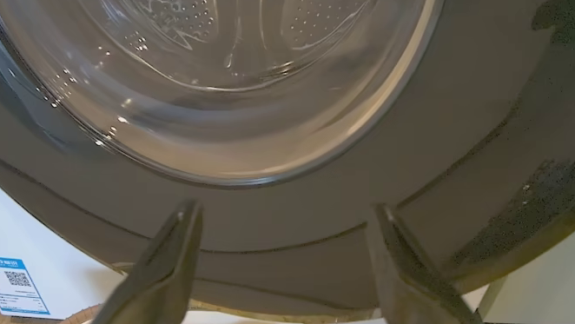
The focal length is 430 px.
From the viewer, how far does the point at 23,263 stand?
1.582 feet

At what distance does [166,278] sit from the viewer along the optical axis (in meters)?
0.080

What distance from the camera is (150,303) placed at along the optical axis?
0.076 metres

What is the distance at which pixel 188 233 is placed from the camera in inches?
3.59

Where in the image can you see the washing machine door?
[512,66]

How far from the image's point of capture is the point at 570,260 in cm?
43.7

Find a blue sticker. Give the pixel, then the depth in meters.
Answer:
(9, 285), 0.512 meters

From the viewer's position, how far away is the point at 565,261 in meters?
0.439

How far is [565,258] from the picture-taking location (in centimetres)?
43.6
